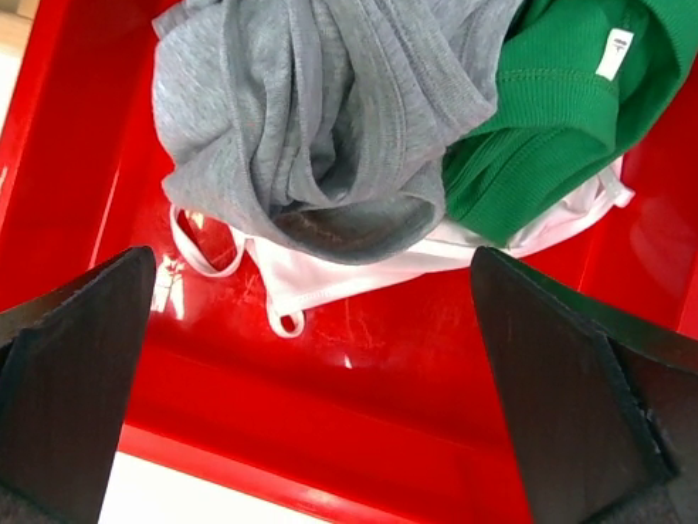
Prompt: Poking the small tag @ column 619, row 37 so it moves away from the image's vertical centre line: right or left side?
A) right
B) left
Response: B) left

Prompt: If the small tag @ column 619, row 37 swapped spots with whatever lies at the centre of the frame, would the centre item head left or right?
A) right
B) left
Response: A) right

